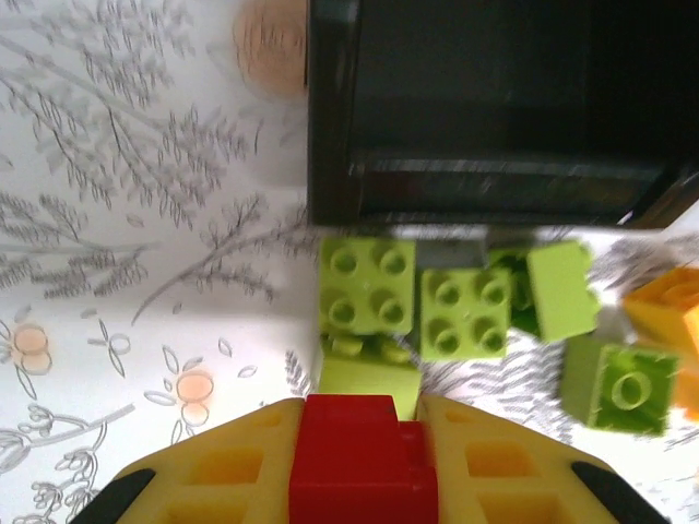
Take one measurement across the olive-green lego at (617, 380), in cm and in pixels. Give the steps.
True size ≈ 3.2 cm
Edge pixels: (608, 430), (625, 345)
Size in pixels = √((625 − 608)² + (430 − 345)²) = 87 px
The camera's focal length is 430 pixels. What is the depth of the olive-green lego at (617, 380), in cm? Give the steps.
Distance from the camera = focal length × true size ÷ size in pixels = 430 × 3.2 ÷ 87 = 15.8 cm
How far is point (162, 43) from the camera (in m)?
0.15
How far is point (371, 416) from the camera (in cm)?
7.7
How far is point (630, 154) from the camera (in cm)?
14.2
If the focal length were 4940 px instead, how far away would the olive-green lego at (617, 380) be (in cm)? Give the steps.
Distance from the camera = focal length × true size ÷ size in pixels = 4940 × 3.2 ÷ 87 = 181.7 cm
